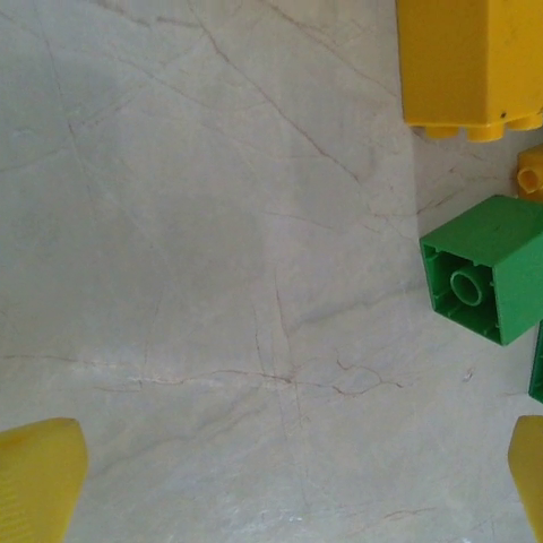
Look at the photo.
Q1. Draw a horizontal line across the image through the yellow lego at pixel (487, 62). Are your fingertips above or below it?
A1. below

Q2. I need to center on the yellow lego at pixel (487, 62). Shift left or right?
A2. right

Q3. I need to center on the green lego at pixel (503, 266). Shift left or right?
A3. right

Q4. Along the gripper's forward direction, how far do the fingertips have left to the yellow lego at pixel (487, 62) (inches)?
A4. 1.8 inches

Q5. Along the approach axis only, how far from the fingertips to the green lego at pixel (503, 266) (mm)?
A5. 48 millimeters

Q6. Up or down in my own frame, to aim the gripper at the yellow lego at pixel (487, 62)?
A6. up

